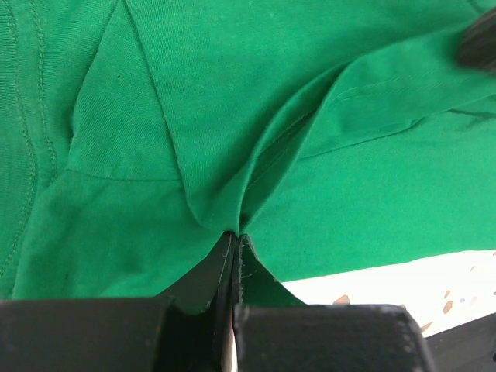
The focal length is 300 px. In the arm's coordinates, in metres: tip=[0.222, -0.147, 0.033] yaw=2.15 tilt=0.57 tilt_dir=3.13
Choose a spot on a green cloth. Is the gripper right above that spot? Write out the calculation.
Green cloth: at (321, 128)
Spot straight below the gripper: (225, 221)
Gap right in the picture ≈ 0.049 m
Gap up in the picture ≈ 0.050 m
Picture right, in the arm's axes = (cos(yaw), sin(yaw)) = (cos(2.15), sin(2.15)) = (-0.547, 0.837)
Picture up, in the arm's axes = (-sin(yaw), cos(yaw)) = (-0.837, -0.547)
Move = gap right * picture right + gap up * picture up = 0.049 * (-0.547, 0.837) + 0.050 * (-0.837, -0.547) = (-0.069, 0.014) m
New position = tip + move = (0.222, -0.147) + (-0.069, 0.014) = (0.153, -0.133) m
Length of the move = sqrt((-0.069)^2 + 0.014^2) = 0.070 m
Lined up (within 0.02 m)? 0.070 >= 0.02, so no
